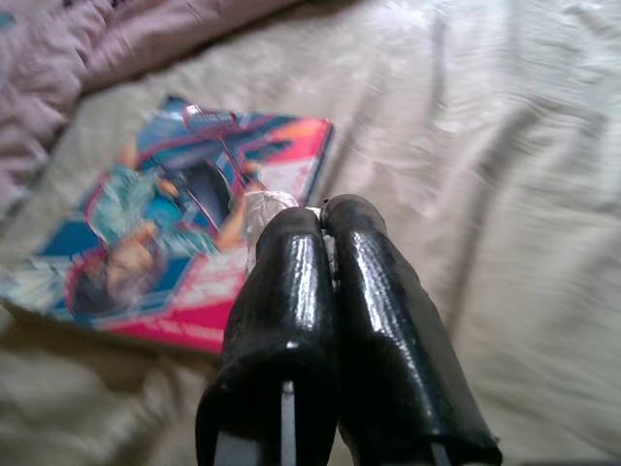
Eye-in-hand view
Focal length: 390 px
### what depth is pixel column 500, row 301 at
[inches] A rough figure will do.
Pixel column 500, row 301 sits about 9 inches away.

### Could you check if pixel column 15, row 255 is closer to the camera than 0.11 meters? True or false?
false

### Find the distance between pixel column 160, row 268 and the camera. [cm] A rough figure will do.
Around 23 centimeters.

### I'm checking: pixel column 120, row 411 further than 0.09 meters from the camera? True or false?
true

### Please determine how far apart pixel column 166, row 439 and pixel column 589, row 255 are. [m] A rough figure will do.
Best guess: 0.26 meters.

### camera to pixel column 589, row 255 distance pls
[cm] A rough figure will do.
The depth is 24 centimeters.

